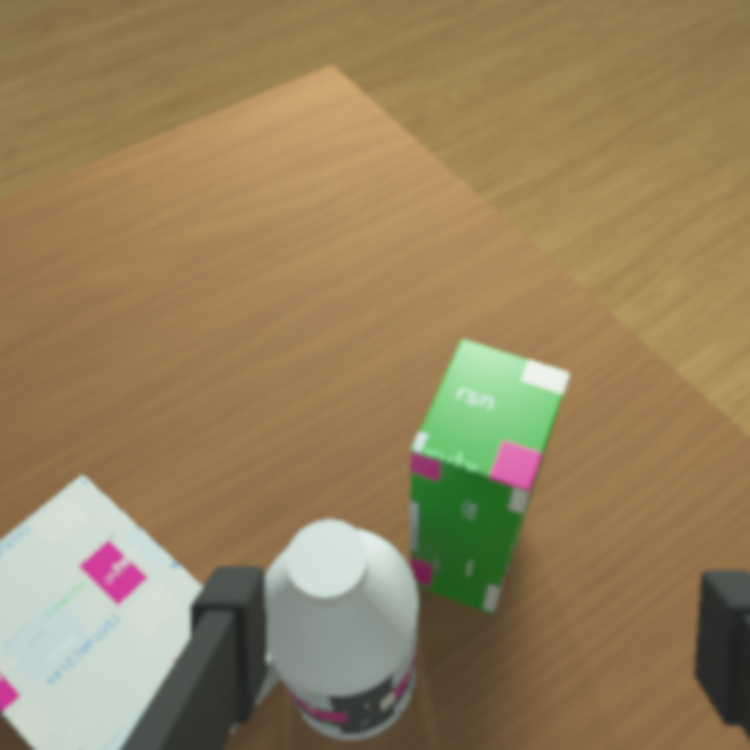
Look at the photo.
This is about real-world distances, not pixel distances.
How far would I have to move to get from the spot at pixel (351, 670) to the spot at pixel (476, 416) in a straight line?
approximately 0.12 m
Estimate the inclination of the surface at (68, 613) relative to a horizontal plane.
approximately 0 degrees
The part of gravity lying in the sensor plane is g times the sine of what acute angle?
approximately 35 degrees
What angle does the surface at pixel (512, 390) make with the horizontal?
approximately 0 degrees
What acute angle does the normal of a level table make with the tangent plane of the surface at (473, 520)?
approximately 0 degrees
